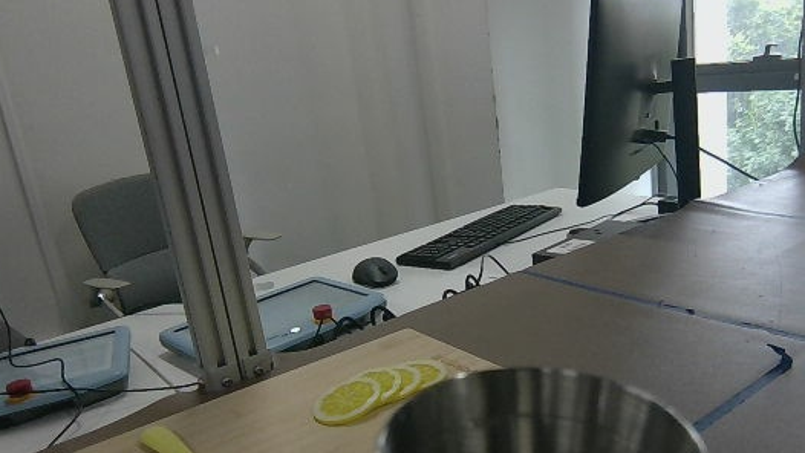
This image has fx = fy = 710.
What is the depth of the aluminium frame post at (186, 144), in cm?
60.3
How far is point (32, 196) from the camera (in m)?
2.219
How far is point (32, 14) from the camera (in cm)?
214.0
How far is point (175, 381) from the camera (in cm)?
98.3
